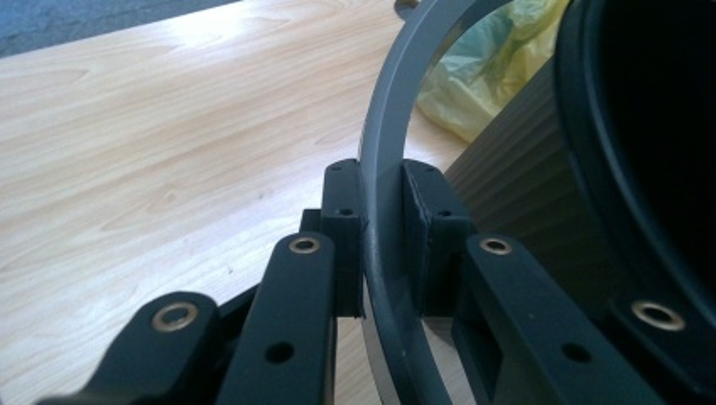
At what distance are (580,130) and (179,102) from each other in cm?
37.5

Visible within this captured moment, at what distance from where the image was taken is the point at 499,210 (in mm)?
207

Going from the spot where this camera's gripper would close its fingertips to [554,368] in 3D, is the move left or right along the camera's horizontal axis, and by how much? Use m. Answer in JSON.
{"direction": "right", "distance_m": 0.022}

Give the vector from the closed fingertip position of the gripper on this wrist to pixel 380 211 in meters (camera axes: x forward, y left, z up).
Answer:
(-0.009, -0.002, -0.007)

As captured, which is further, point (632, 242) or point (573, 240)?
point (573, 240)

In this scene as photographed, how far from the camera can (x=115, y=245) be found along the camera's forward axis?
32.4 cm

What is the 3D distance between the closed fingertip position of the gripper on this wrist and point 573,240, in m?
0.097

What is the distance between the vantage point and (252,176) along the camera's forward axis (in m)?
0.375

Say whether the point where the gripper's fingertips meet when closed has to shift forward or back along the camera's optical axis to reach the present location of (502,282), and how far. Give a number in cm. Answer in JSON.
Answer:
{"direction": "back", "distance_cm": 4.2}

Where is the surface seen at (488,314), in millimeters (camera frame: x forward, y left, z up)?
(66, -24, -20)

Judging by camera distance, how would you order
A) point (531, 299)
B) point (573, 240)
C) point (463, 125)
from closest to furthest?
point (531, 299), point (573, 240), point (463, 125)

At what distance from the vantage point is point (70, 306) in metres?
0.300

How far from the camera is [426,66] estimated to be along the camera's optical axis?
0.396ft

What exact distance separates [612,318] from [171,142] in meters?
0.391

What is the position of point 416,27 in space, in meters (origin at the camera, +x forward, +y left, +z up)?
(0.121, -0.019, 0.058)

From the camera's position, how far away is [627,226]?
4.91 inches

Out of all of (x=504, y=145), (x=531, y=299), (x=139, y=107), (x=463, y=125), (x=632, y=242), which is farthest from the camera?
(x=463, y=125)

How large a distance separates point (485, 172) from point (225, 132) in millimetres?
274

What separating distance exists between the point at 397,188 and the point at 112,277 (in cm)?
31.5

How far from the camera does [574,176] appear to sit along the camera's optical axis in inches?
5.45

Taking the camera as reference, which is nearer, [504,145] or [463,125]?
[504,145]

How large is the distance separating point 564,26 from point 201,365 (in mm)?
182

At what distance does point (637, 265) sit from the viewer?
0.111m

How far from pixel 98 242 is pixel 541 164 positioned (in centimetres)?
35.3

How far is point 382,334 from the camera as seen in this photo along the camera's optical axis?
0.087m

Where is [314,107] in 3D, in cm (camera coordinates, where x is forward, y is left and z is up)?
(42.1, 4.9, 11.0)

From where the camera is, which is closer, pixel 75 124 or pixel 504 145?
pixel 504 145
